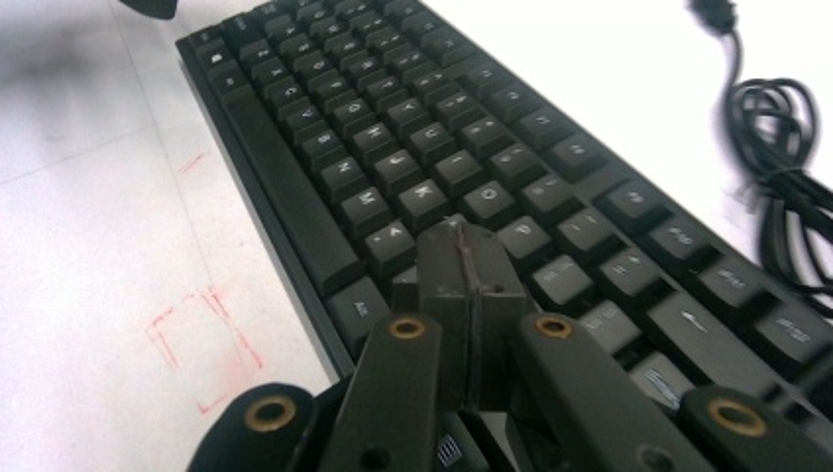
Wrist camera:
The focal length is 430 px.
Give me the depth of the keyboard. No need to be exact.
around 17 cm

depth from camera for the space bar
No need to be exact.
around 15 cm

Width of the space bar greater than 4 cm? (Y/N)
N

